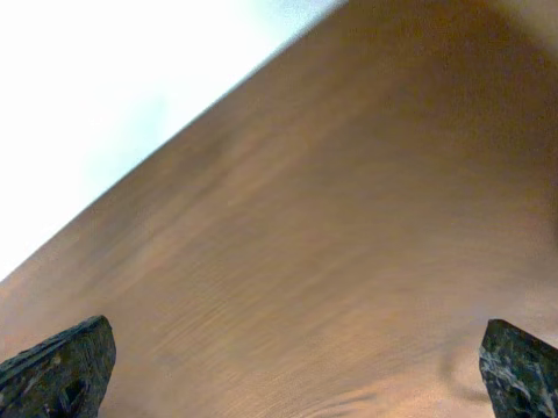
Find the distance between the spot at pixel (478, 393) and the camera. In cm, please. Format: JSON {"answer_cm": 35.8}
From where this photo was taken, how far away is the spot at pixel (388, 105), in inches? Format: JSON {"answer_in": 17.6}
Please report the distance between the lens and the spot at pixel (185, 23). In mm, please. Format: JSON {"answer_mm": 416}
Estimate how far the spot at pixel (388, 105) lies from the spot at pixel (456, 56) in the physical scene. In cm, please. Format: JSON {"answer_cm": 9.5}
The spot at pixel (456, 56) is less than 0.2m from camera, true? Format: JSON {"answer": false}
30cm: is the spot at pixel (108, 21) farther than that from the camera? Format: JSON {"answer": true}
